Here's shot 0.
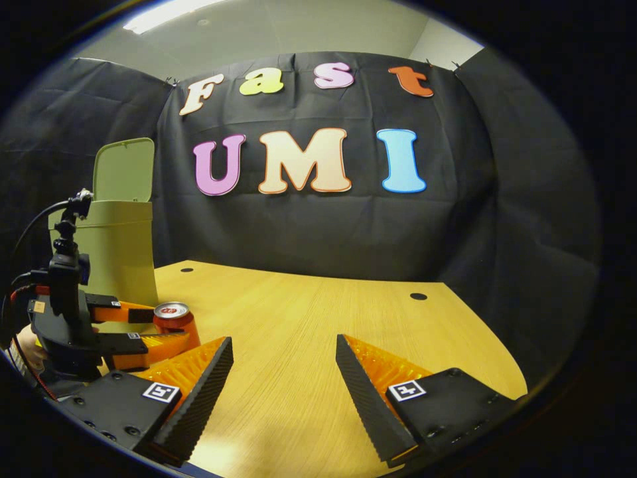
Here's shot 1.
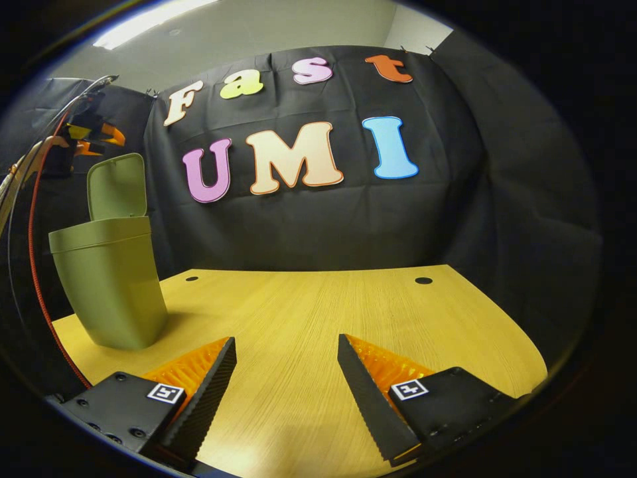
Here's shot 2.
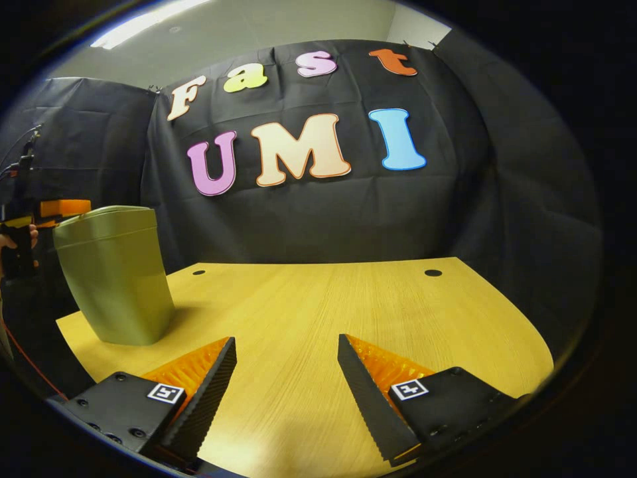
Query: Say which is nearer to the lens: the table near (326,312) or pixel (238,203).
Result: table near (326,312)
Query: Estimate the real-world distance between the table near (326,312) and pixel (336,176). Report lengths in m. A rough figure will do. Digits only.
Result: 0.53
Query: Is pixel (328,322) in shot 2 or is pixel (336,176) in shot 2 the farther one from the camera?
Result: pixel (336,176) in shot 2
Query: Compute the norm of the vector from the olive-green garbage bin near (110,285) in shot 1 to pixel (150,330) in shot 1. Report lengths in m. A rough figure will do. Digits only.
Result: 0.14
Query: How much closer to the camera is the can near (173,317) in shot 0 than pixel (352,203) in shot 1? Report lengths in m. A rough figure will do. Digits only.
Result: 0.55
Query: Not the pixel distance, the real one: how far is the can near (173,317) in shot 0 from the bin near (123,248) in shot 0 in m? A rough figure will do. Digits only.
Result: 0.19
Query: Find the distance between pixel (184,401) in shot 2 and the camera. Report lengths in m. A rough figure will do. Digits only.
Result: 0.05
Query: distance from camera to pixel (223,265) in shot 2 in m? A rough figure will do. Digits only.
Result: 0.85
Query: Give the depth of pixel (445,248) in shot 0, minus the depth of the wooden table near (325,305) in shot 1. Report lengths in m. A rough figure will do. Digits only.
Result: 0.21
